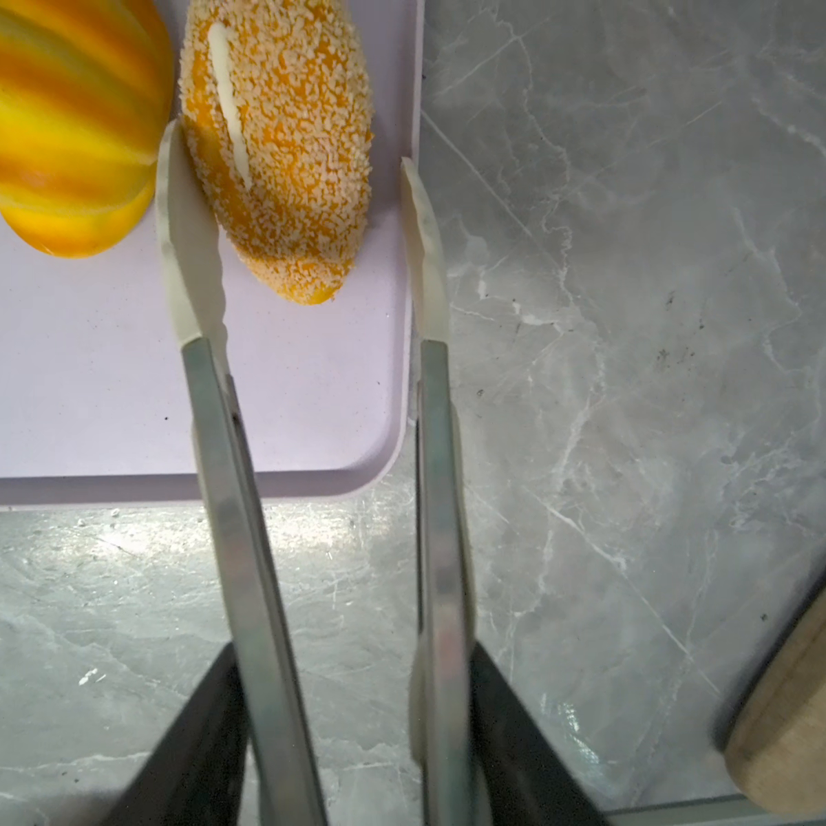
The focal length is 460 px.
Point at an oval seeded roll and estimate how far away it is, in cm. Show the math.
Pixel: (294, 219)
Edge pixels: (190, 152), (368, 152)
Apparent span = 368 - 190 = 178 px
Physical span ~ 5.3 cm
Distance from the camera = focal length * physical span / apparent span = 460 * 5.3 / 178 = 13.7 cm
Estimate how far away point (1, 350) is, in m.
0.195
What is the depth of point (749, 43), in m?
0.201
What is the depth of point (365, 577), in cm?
23.7
